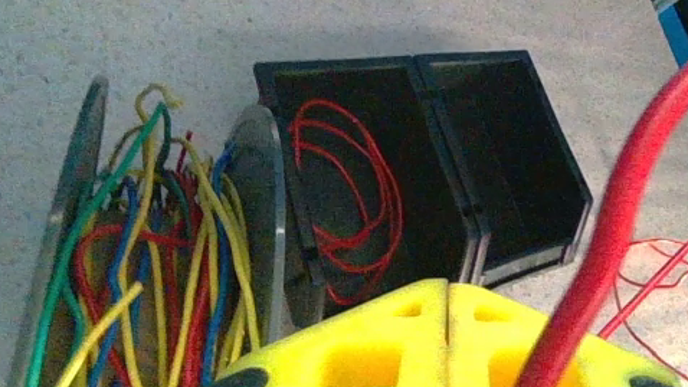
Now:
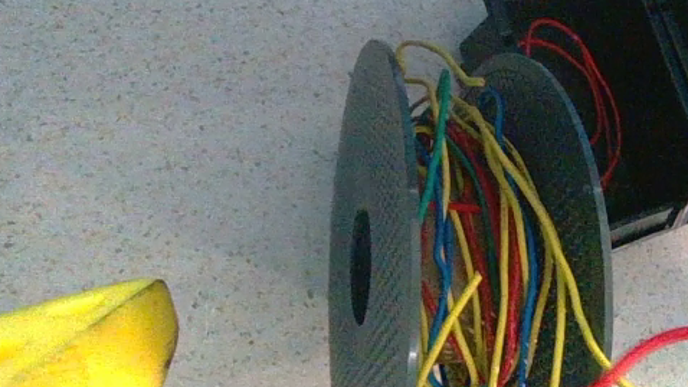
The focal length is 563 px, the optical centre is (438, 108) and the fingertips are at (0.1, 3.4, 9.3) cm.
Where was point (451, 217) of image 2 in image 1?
[147, 245]
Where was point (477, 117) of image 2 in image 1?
[197, 157]
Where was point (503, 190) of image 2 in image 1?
[204, 223]
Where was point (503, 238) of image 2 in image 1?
[193, 265]
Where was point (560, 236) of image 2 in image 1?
[253, 269]
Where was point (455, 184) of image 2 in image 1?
[168, 220]
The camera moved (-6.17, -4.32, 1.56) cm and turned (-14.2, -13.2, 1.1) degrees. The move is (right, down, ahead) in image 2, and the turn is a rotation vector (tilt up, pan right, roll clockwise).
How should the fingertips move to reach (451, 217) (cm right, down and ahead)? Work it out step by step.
In image 1: (147, 245)
Lens distortion: small
With the camera's turn undone = (147, 245) rotated by (14.2, 13.2, -1.1) degrees = (303, 101)
Disparity in x = 303 - 451 = -148 px
Pixels from centre = 303 - 438 = -135 px
Depth = (focal length * move right - pixels from centre * move ahead) / disparity = (563 * (-6.17) - (-135) * 1.56) / (-148) = (-3473.71 - (-210.6)) / (-148) = -3263.11 / (-148) = 22.0 cm
Right of the camera = (x - centre x) * depth / focal length = (451 - 438) * 22.0 / 563 = 0.5 cm
Down from the camera = (y - centre y) * depth / focal length = (217 - 108) * 22.0 / 563 = 4.3 cm
From the fingertips = (right, down, depth) - fingertips = (0.5, 4.3, 22.0) - (0.1, 3.4, 9.3) = (0.4, 0.9, 12.7) cm
Would the fingertips close on that exact spot? no
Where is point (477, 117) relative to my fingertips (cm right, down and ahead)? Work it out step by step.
In image 1: (197, 157)
Lens distortion: small
With the camera's turn undone = (197, 157) rotated by (14.2, 13.2, -1.1) degrees = (338, 21)
Disparity in x = 338 - 477 = -139 px
Pixels from centre = 338 - 438 = -100 px
Depth = (focal length * move right - pixels from centre * move ahead) / disparity = (563 * (-6.17) - (-100) * 1.56) / (-139) = (-3473.71 - (-156)) / (-139) = -3317.71 / (-139) = 23.9 cm
Right of the camera = (x - centre x) * depth / focal length = (477 - 438) * 23.9 / 563 = 1.7 cm
Down from the camera = (y - centre y) * depth / focal length = (117 - 108) * 23.9 / 563 = 0.4 cm
From the fingertips = (right, down, depth) - fingertips = (1.7, 0.4, 23.9) - (0.1, 3.4, 9.3) = (1.6, -3.0, 14.6) cm
Would the fingertips close on that exact spot? no
